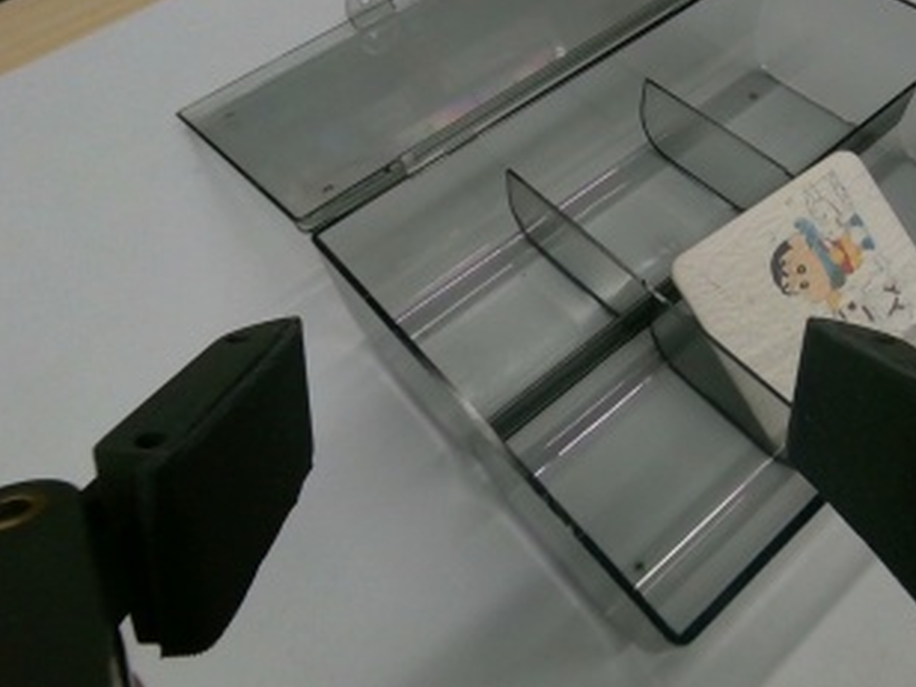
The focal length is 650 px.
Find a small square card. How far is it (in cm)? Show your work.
Position in the image: (813, 257)
Edge pixels: (732, 351), (908, 238)
Span in pixels = √((908 − 732)² + (351 − 238)²) = 209 px
Real span ≈ 5.4 cm
Distance = focal length × real span / span in pixels = 650 × 5.4 / 209 = 16.8 cm
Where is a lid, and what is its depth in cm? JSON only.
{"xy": [370, 102], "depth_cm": 24.6}
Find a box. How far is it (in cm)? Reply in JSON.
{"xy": [510, 289], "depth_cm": 20.1}
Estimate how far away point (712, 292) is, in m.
0.16
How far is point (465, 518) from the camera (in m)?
0.17
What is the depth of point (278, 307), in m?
0.20
